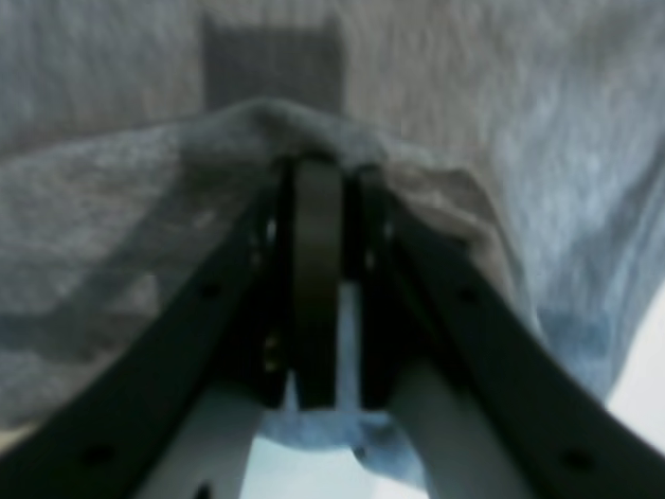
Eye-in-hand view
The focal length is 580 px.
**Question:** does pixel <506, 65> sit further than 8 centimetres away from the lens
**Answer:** yes

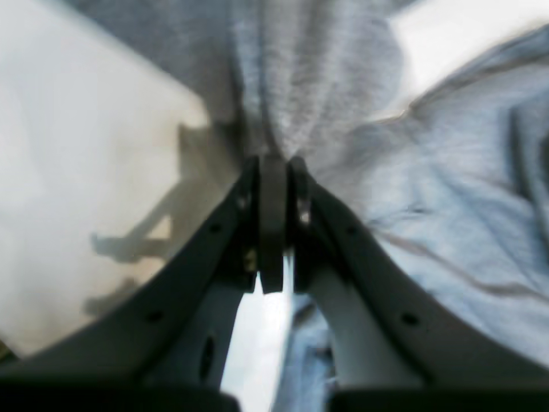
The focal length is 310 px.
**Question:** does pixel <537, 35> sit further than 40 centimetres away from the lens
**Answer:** no

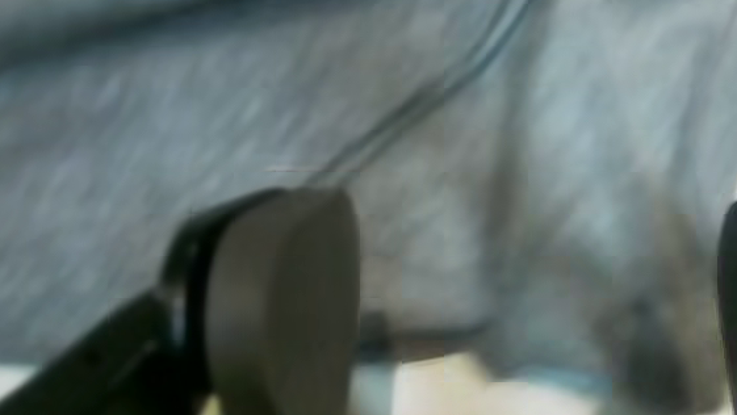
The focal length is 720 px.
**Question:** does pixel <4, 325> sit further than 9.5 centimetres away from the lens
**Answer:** yes

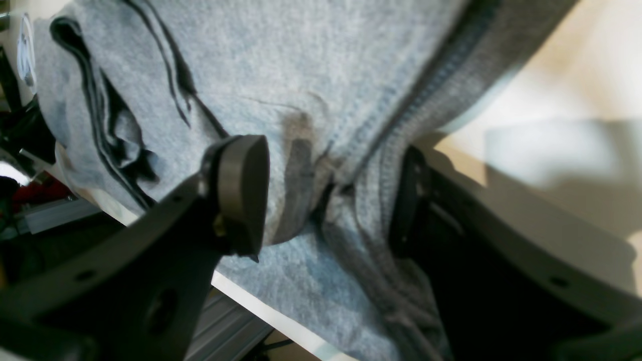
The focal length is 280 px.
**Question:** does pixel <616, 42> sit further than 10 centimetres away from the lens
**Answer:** no

